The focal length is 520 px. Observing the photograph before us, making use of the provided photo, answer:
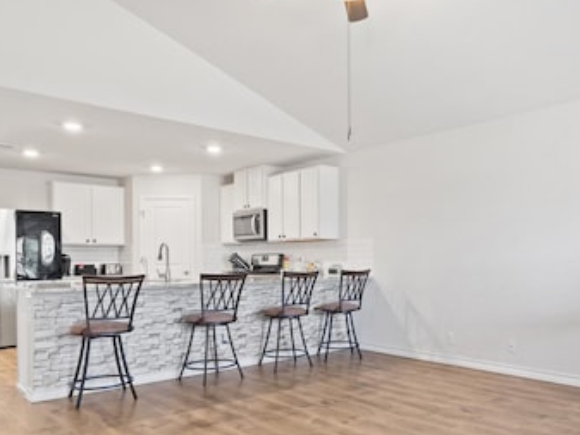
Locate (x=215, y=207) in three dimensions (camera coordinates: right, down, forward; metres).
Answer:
(-1.10, -0.15, 8.50)

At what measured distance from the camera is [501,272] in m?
4.81

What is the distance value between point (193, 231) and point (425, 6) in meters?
5.50

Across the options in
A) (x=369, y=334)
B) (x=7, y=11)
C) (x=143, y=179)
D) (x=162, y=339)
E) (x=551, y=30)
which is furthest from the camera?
(x=143, y=179)

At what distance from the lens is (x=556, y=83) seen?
13.6 feet

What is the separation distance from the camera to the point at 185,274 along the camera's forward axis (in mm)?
8321

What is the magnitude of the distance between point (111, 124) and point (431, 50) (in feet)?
10.1

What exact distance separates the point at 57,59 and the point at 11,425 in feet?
9.01

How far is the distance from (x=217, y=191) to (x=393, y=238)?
3.44m

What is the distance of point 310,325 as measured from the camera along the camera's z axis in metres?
6.06

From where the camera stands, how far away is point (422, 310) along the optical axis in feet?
18.4

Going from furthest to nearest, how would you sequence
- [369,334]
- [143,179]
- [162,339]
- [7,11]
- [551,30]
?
1. [143,179]
2. [369,334]
3. [162,339]
4. [7,11]
5. [551,30]

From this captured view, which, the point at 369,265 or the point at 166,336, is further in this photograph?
the point at 369,265

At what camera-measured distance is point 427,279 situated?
5.56m

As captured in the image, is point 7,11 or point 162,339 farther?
point 162,339

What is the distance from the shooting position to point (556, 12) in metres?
3.40

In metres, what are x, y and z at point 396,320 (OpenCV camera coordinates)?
(1.24, 1.20, 5.91)

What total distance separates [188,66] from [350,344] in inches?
139

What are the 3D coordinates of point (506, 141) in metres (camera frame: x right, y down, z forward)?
(2.10, -0.74, 4.85)

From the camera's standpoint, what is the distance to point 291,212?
22.9ft

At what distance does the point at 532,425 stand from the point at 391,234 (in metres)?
3.08

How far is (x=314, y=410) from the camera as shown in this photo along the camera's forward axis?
3879 mm

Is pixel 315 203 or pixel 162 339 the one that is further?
pixel 315 203
